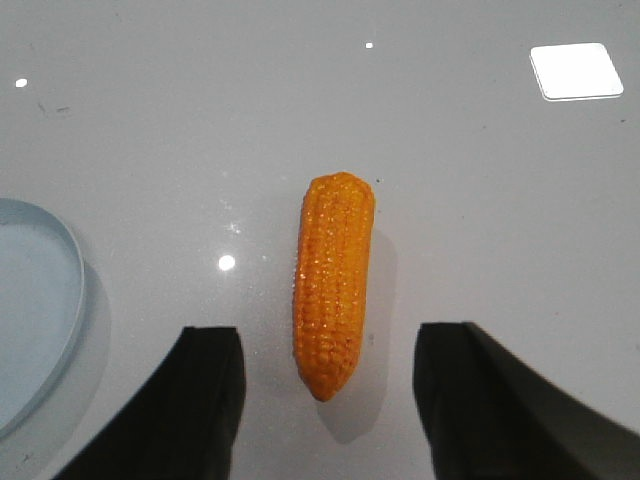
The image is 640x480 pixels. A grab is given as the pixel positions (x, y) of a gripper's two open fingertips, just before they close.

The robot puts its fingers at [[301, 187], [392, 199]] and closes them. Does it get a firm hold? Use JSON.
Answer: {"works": false, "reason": "off_balance"}

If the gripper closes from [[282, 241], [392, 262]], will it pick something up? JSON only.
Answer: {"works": true}

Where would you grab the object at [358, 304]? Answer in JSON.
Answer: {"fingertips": [[282, 282], [386, 291]]}

